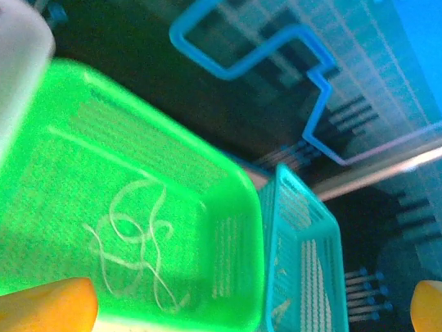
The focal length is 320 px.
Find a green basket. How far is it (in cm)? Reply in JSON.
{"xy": [232, 230], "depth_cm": 53.9}
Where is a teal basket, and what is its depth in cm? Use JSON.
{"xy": [305, 254], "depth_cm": 76.5}
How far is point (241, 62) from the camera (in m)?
0.49
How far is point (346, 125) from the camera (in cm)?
69.4
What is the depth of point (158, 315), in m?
0.32
